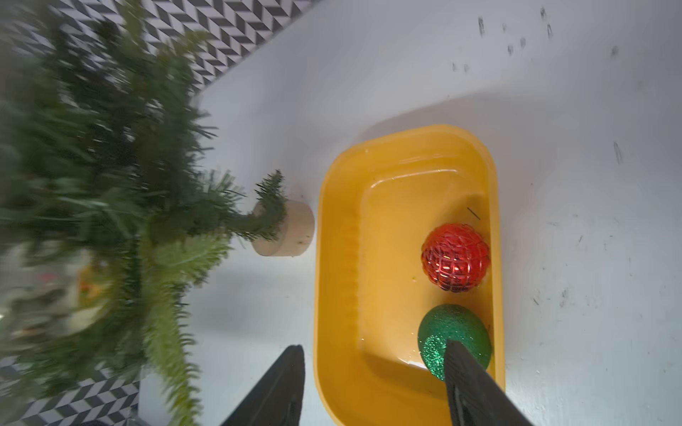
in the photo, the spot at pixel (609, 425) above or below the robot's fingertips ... below
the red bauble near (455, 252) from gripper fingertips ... 12.5 cm
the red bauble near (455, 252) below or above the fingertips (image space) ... above
